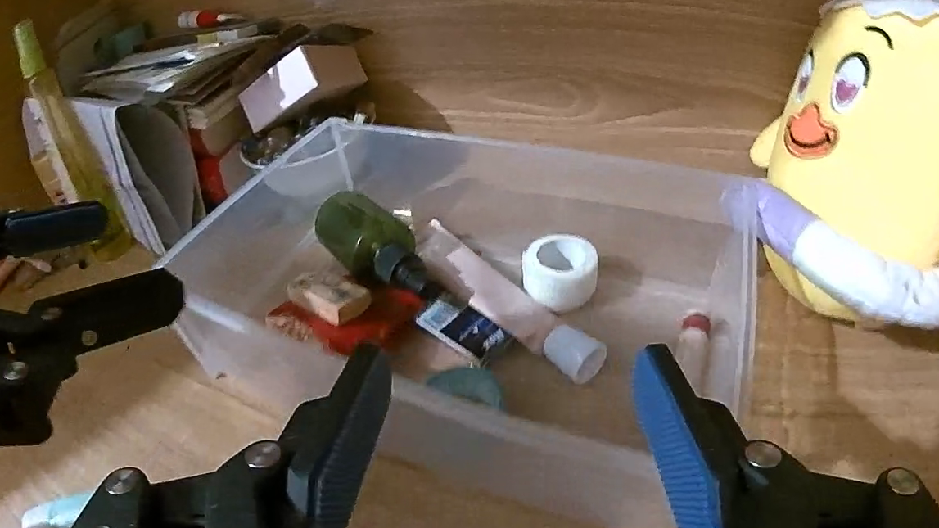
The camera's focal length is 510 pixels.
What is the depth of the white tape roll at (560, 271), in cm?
26.8
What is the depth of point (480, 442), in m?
0.156
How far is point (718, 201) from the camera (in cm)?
24.7
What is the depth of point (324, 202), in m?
0.316
